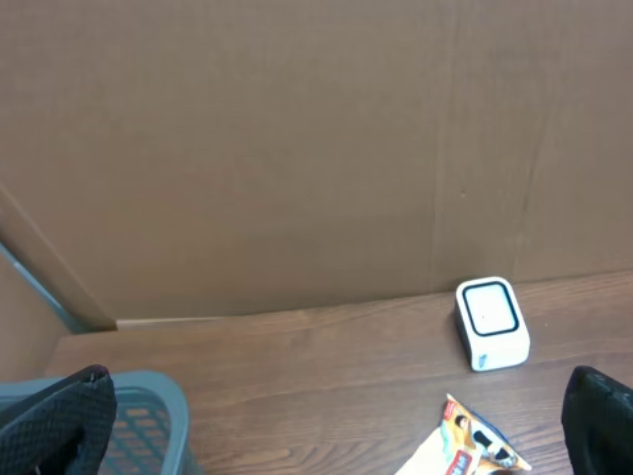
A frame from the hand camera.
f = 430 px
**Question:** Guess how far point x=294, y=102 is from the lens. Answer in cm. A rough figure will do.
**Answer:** 55 cm.

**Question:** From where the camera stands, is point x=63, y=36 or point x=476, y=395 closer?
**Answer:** Point x=63, y=36.

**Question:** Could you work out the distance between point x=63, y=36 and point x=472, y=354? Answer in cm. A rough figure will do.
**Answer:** 69 cm.

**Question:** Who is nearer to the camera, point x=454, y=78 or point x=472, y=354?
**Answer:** Point x=454, y=78.

